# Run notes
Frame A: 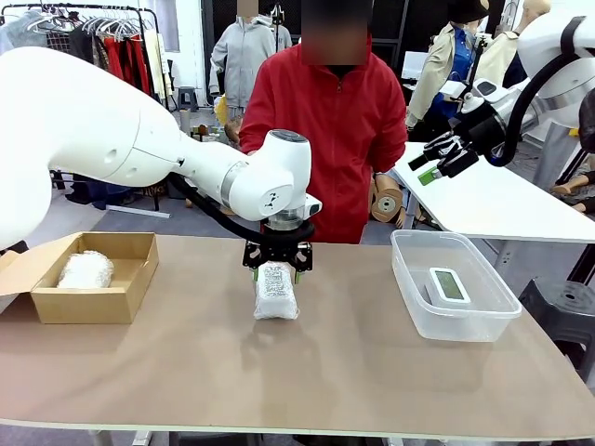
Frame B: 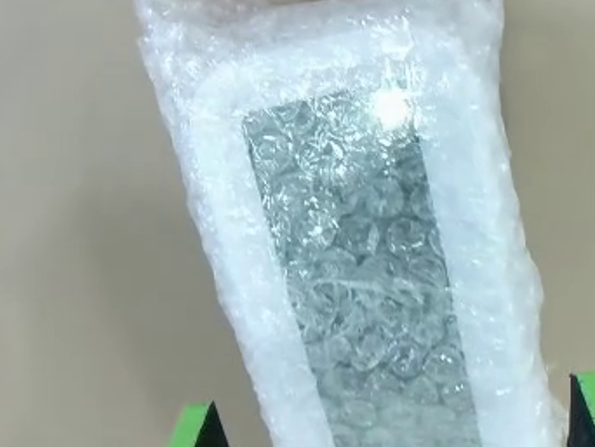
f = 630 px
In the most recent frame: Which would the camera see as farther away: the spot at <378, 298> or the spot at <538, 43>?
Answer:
the spot at <538, 43>
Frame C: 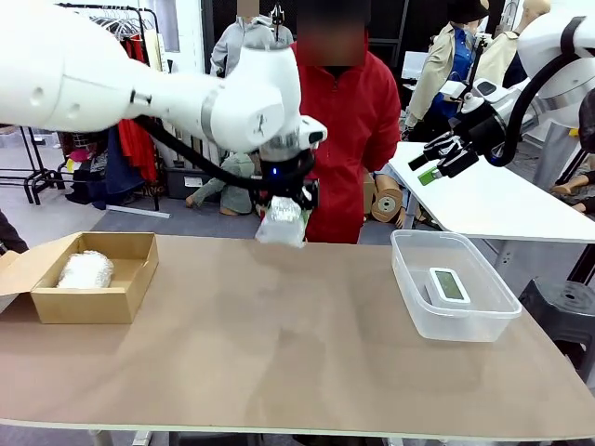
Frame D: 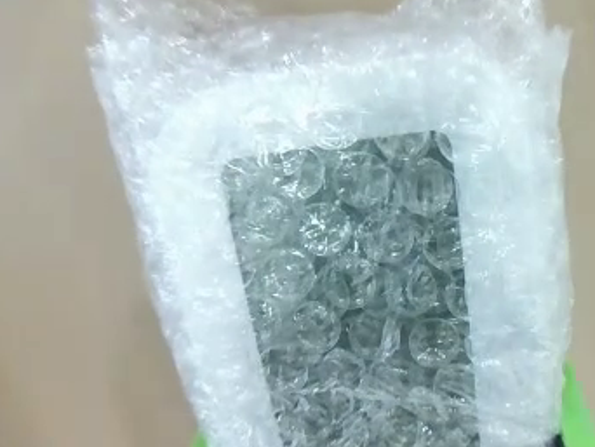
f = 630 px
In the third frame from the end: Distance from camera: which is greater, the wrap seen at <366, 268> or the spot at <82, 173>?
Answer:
the spot at <82, 173>
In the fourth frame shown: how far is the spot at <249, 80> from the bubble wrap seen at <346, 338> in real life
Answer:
~4.7 centimeters
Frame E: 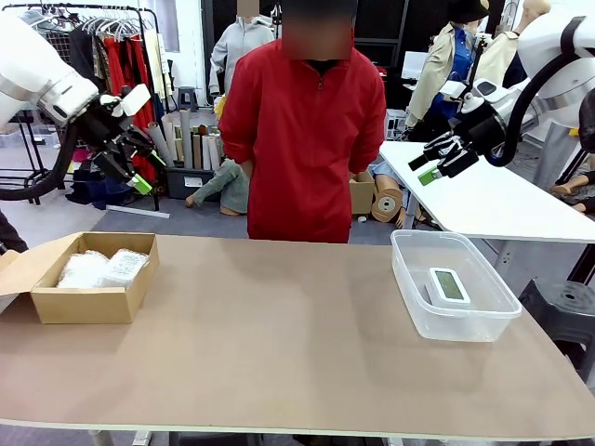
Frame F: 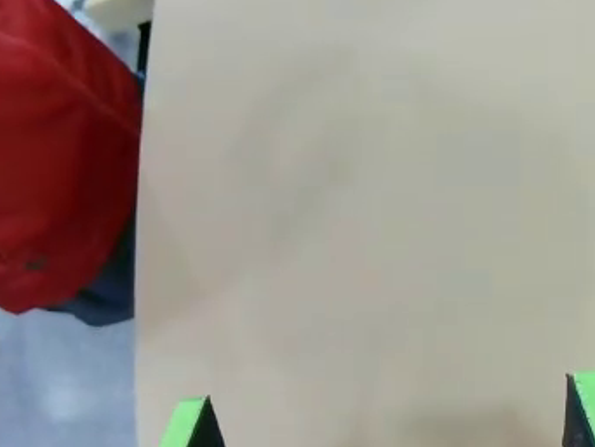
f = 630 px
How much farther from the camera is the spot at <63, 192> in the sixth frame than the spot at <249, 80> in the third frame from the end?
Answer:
52.4 centimeters
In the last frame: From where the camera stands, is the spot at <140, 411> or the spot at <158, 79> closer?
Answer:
the spot at <140, 411>
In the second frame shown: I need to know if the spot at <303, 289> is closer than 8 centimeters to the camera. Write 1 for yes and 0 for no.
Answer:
0
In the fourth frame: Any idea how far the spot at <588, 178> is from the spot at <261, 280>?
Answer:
~31.0 centimeters
